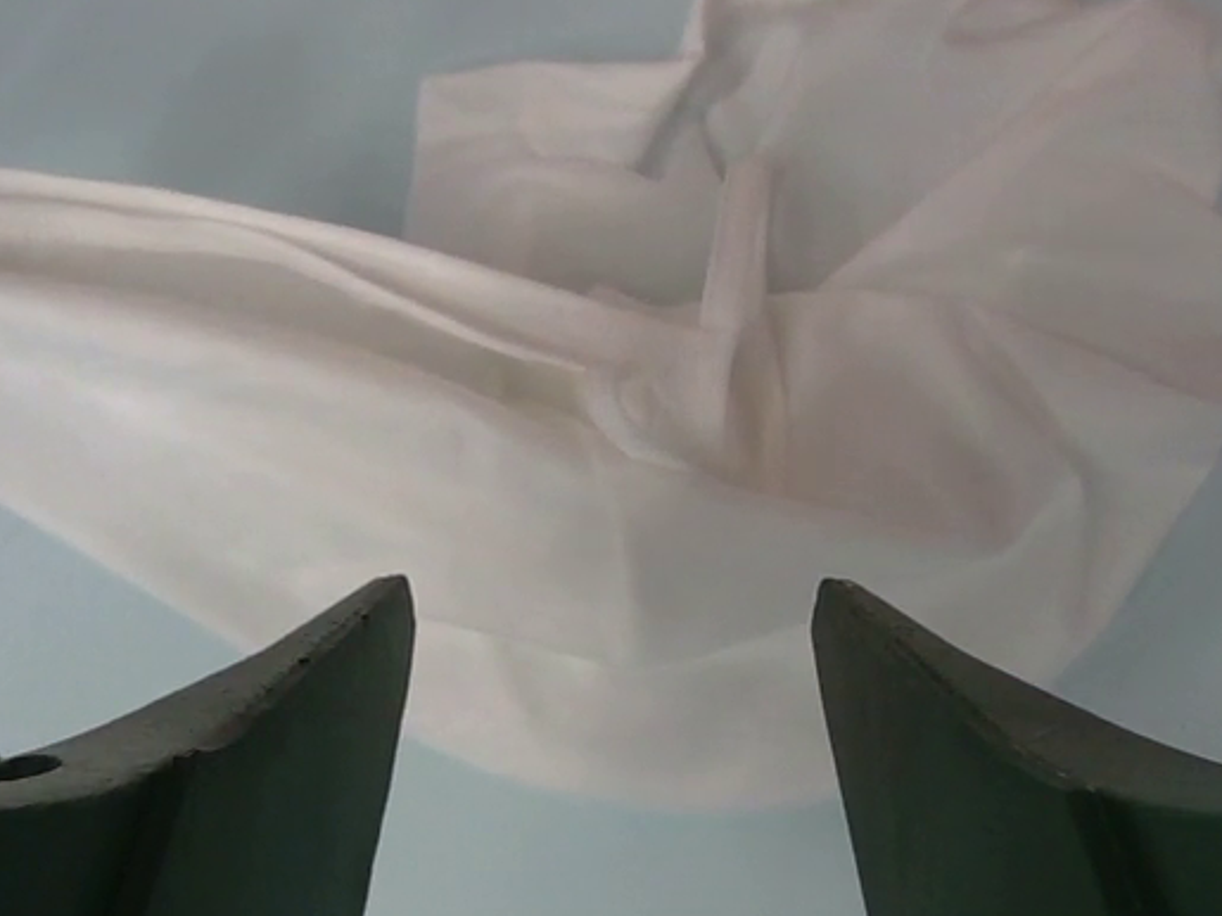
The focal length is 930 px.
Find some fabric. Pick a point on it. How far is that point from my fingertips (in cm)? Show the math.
Where the fingertips would meet: pixel (610, 602), depth: about 14.9 cm
Fabric: pixel (857, 288), depth: about 22.2 cm
Forward = object depth - fingertip depth = 22.2 - 14.9 = 7.3 cm
Right of the fingertips: about 5.9 cm
Down from the fingertips: about -6.7 cm
Total distance = sqrt(forward^2 + right^2 + down^2) = sqrt(7.3^2 + 5.9^2 + (-6.7)^2) = 11.5 cm
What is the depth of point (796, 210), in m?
0.230
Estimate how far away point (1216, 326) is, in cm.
19.9
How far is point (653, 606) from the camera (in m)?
0.211
